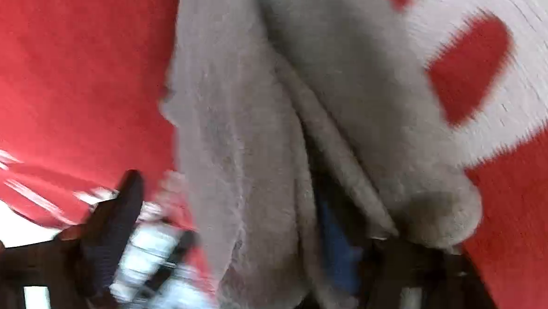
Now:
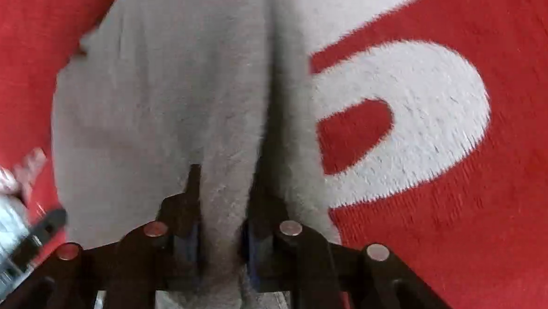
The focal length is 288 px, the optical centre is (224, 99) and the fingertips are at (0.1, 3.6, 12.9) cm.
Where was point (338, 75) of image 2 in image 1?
[430, 0]
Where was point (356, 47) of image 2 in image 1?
out of view
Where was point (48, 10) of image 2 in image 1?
[121, 49]
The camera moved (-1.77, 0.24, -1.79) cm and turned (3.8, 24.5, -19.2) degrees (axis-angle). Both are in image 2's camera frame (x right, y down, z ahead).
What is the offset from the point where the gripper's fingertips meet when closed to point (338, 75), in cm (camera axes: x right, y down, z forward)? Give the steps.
In image 1: (430, 0)
Lens distortion: too large to triangulate
Estimated depth ≈ 11.6 cm
Right of the camera ≈ 4.9 cm
Down from the camera ≈ -1.0 cm
Offset = (right, down, depth) - fingertips = (4.9, -1.0, 11.6) - (0.1, 3.6, 12.9) = (4.8, -4.6, -1.3) cm
Between the fingers? no
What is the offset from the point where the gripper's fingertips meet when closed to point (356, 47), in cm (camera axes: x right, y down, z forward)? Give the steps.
In image 1: out of view, so can't triangulate
Estimated depth ≈ 11.3 cm
Right of the camera ≈ 5.7 cm
Down from the camera ≈ -2.2 cm
Offset = (right, down, depth) - fingertips = (5.7, -2.2, 11.3) - (0.1, 3.6, 12.9) = (5.6, -5.8, -1.6) cm
Between the fingers? no
